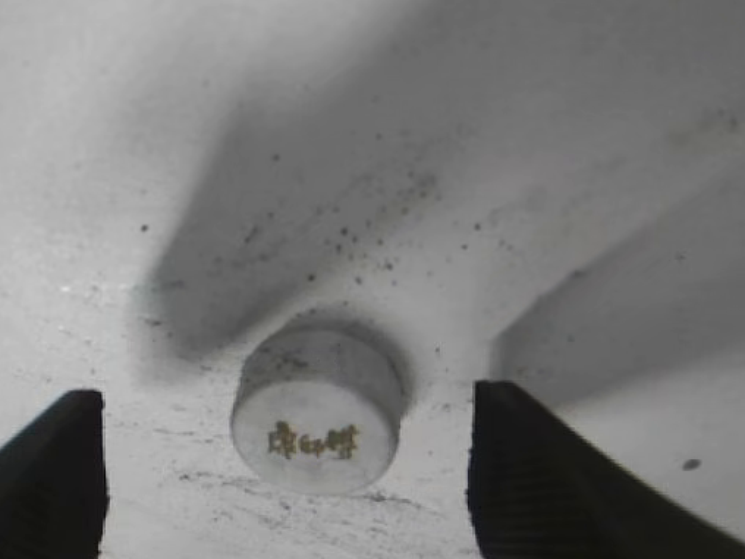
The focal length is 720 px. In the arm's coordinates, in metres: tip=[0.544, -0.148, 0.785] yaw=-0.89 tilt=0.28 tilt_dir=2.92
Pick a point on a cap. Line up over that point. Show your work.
Cap: pixel (318, 408)
Going straight down, the gripper lands at: (290, 441)
Offset right in the picture ≈ 0.004 m
Offset up in the picture ≈ 0.008 m
Picture right, in the arm's axes = (cos(yaw), sin(yaw)) = (cos(-0.89), sin(-0.89)) = (0.629, -0.777)
Picture up, in the arm's axes = (-sin(yaw), cos(yaw)) = (0.777, 0.629)
Move = offset right × picture right + offset up × picture up = 0.004 × (0.629, -0.777) + 0.008 × (0.777, 0.629) = (0.009, 0.002) m
Goal = tip + move = (0.544, -0.148) + (0.009, 0.002) = (0.553, -0.146) m
Length of the move = √(0.009² + 0.002²) = 0.009 m
Lined up already (within 0.02 m)? 0.009 < 0.02, so yes
